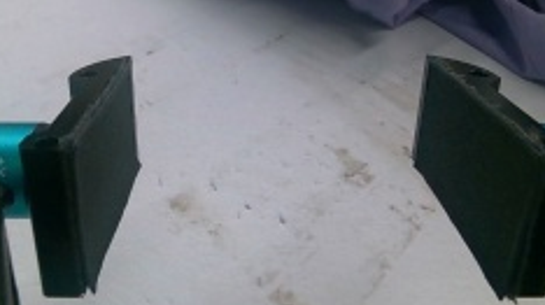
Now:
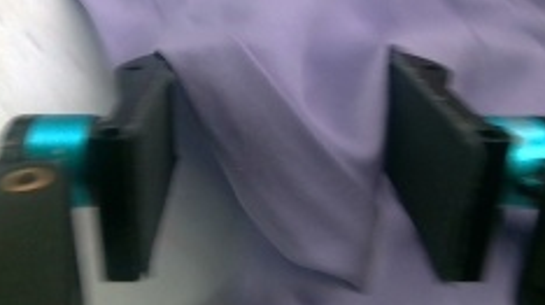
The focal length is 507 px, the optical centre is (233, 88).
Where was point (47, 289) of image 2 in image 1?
on the gripper
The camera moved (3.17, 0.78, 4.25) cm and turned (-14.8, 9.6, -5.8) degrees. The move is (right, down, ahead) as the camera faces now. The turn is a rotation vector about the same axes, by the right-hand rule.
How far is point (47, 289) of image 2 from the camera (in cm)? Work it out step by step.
Match in image 1: it moves with the camera, so can't triangulate
Depth ≈ 5.1 cm
